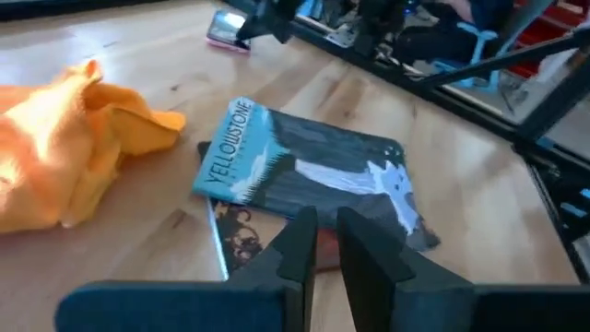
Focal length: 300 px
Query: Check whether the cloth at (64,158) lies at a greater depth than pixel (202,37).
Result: No.
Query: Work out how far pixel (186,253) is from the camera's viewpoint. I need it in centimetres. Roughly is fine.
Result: Roughly 21 cm.
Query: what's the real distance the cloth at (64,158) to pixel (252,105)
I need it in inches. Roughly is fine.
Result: Roughly 8 in.
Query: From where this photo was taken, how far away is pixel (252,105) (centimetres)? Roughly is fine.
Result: Roughly 36 cm.
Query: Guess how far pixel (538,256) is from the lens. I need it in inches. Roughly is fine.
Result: Roughly 14 in.
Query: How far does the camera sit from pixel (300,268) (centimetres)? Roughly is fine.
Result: Roughly 6 cm.
